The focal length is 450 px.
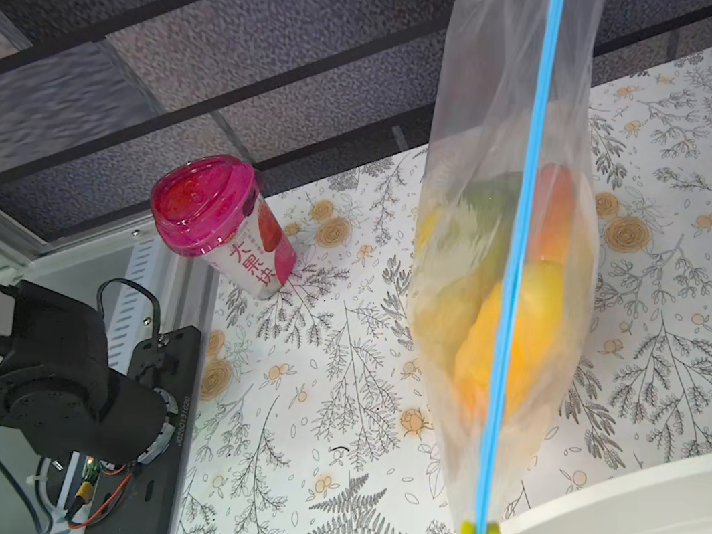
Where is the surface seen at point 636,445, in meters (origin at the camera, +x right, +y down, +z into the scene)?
(0.189, 0.113, 0.262)

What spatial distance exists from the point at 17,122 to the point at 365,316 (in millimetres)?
439

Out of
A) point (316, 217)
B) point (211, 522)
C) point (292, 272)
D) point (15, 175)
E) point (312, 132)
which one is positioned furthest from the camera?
point (15, 175)

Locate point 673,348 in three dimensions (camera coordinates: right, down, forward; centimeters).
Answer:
(23.6, 5.5, 28.7)

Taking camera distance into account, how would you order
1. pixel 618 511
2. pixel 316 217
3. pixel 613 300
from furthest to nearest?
pixel 316 217
pixel 613 300
pixel 618 511

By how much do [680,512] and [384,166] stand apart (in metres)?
0.442

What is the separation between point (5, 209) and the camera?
69.7 centimetres

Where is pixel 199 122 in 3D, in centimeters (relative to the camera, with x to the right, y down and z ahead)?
(-16.7, -15.0, 59.7)

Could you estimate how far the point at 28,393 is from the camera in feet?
1.108

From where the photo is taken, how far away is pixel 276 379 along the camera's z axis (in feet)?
1.416

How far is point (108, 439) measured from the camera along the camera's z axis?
39.7 cm

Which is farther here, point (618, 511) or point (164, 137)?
point (164, 137)

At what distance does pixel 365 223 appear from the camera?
1.657ft

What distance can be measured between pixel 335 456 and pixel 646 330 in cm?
26.3

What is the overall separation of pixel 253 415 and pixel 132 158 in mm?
362

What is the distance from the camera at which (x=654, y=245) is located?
34.2 centimetres

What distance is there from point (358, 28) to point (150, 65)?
0.709 ft

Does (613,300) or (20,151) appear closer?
(613,300)

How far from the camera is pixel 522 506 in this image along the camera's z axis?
0.275m

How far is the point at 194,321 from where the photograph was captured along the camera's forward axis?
20.49 inches

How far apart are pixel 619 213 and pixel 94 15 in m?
0.521

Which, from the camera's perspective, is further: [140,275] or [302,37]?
[140,275]

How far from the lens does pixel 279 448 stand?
0.387m
